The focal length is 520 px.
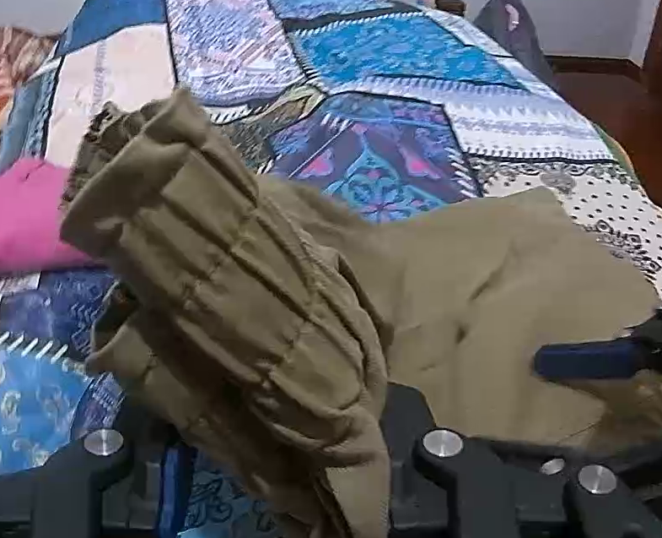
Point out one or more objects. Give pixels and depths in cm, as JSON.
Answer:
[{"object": "patchwork bedspread", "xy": [391, 67], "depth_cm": 56.1}]

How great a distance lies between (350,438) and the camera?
3.60 inches

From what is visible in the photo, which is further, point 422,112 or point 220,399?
point 422,112

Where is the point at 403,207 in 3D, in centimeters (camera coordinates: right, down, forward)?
(5.9, -4.9, 41.6)

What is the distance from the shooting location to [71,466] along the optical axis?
7.4 cm

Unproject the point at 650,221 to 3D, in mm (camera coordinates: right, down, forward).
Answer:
(338, -40, 470)

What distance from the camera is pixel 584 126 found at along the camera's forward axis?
56.9 cm

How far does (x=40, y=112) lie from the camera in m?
0.558

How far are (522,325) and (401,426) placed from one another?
182 mm

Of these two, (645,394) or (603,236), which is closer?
(645,394)

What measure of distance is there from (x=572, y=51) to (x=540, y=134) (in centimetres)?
186.5

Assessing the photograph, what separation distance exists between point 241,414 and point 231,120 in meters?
0.543

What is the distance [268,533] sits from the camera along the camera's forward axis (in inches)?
7.43

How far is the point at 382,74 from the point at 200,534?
471 millimetres

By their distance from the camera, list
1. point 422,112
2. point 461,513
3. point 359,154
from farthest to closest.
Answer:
1. point 422,112
2. point 359,154
3. point 461,513

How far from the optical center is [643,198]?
1.630ft

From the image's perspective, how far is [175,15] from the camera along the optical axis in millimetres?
672

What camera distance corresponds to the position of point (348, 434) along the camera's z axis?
0.301ft
